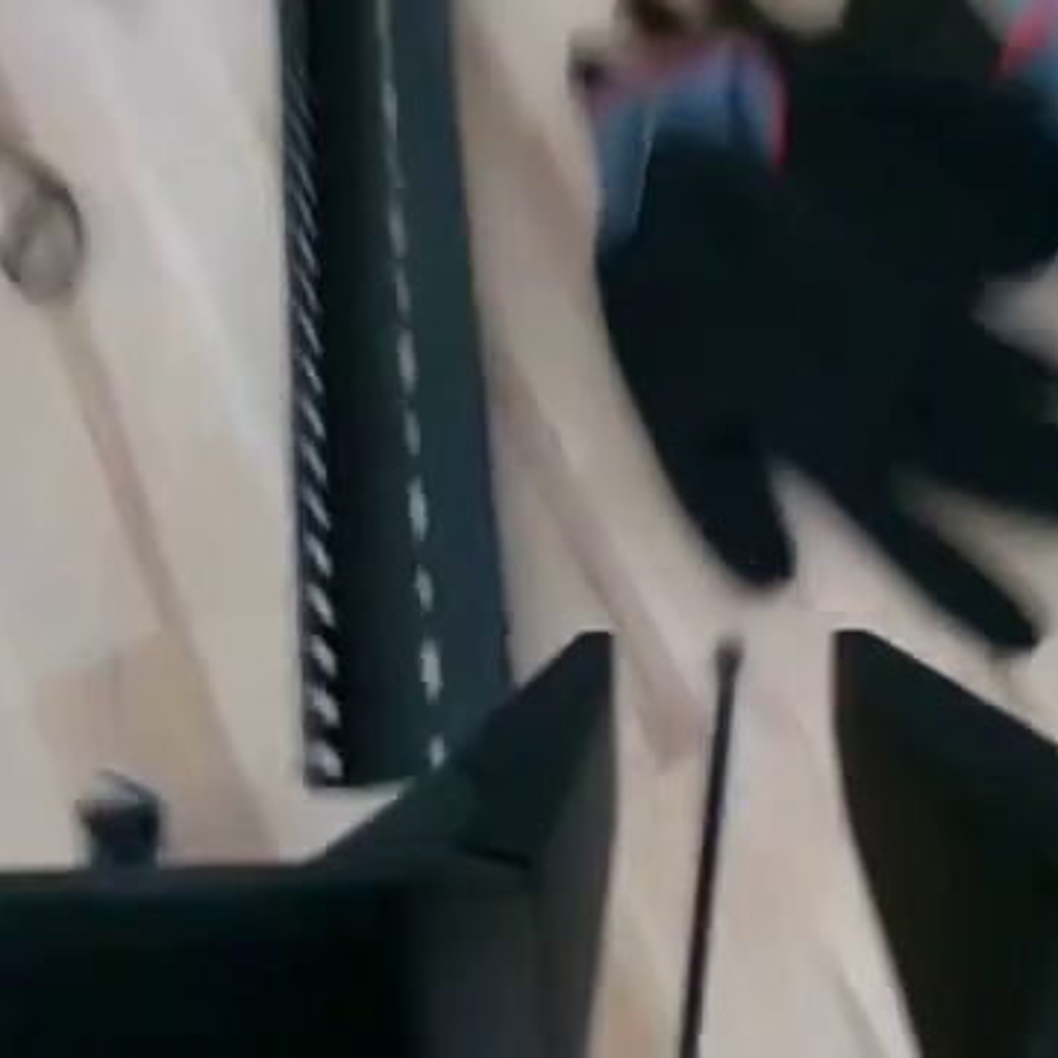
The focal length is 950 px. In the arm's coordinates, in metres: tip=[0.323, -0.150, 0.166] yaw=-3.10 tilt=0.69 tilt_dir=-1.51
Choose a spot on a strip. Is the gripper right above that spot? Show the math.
Strip: pixel (715, 809)
Going straight down, the gripper lands at: (700, 781)
Error right in the picture ~ 0.004 m
Error up in the picture ~ -0.007 m
Picture right, in the arm's axes = (cos(yaw), sin(yaw)) = (cos(-3.10), sin(-3.10)) = (-0.999, -0.042)
Picture up, in the arm's axes = (-sin(yaw), cos(yaw)) = (0.042, -0.999)
Move = error right * picture right + error up * picture up = 0.004 * (-0.999, -0.042) + (-0.007) * (0.042, -0.999) = (-0.004, 0.007) m
New position = tip + move = (0.323, -0.150) + (-0.004, 0.007) = (0.319, -0.143) m
Length of the move = sqrt((-0.004)**2 + 0.007**2) = 0.008 m
Lined up (within 0.02 m)? 0.008 < 0.02, so yes
